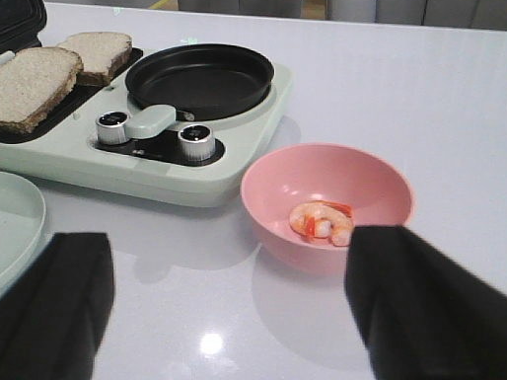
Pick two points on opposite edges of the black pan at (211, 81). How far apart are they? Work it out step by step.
Physical span ≈ 15.7 cm
Opposite edges: (126, 86), (271, 78)
Apparent span = √((271 − 126)² + (86 − 78)²) = 145 px
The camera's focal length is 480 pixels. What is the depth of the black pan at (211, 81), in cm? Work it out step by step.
Distance = focal length × physical span ÷ apparent span = 480 × 15.7 ÷ 145 = 52.0 cm
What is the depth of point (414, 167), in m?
0.502
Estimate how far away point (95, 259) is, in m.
0.093
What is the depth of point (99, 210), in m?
0.468
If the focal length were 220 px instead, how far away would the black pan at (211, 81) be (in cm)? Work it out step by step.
Distance = focal length × physical span ÷ apparent span = 220 × 15.7 ÷ 145 = 23.8 cm
